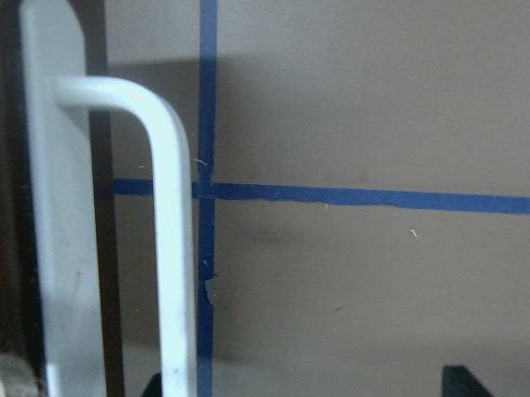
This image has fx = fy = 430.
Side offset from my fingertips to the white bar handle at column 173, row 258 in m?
0.043 metres left
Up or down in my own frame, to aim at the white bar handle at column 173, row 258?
Up
